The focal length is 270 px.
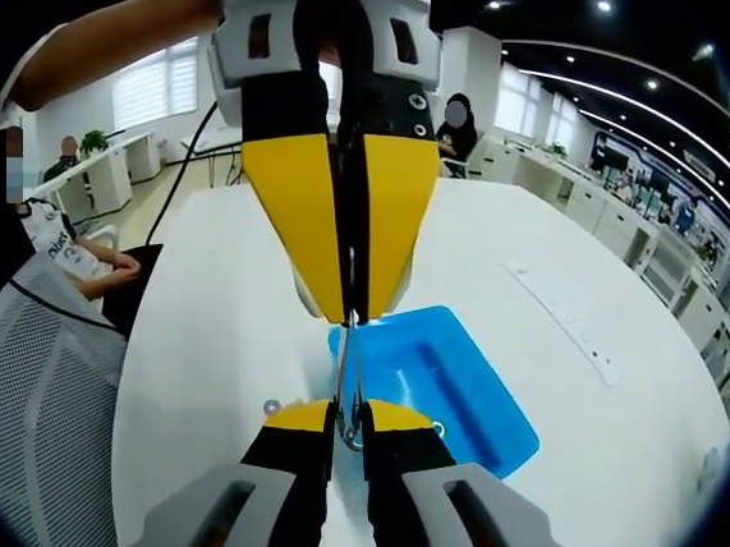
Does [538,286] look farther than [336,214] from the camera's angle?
Yes

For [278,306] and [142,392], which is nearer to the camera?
[142,392]

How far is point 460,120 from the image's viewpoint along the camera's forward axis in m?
1.865

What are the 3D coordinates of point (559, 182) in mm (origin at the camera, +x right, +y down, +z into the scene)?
(2569, -1207, 2736)

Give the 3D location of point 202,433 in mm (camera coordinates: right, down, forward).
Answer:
(-136, 136, 169)

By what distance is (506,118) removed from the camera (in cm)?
391.9

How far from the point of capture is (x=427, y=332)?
0.883 ft

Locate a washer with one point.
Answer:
(274, 408)

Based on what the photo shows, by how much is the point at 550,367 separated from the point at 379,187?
332 mm

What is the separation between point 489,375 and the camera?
0.650 ft

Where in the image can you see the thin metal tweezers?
(347, 364)

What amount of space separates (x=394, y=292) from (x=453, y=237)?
0.458 m

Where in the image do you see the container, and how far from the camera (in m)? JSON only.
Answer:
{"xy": [451, 390], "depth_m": 0.233}

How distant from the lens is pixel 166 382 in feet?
0.645

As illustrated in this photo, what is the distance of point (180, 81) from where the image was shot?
8.542 feet

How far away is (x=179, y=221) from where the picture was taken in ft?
1.469

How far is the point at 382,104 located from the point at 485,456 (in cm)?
25.6

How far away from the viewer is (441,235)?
490 millimetres

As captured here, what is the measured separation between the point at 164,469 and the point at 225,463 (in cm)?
6.0
